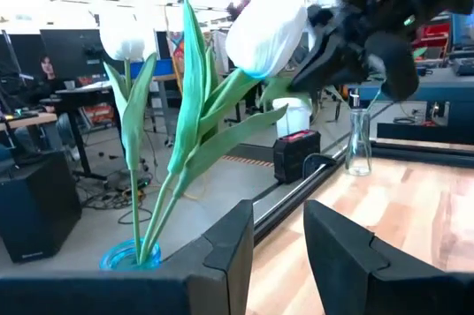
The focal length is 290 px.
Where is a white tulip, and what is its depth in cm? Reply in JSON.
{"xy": [122, 33], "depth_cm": 24.0}
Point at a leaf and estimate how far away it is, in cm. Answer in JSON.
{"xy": [222, 142], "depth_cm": 20.0}
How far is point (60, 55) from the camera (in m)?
2.551
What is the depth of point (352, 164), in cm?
65.2
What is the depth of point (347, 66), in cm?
30.7
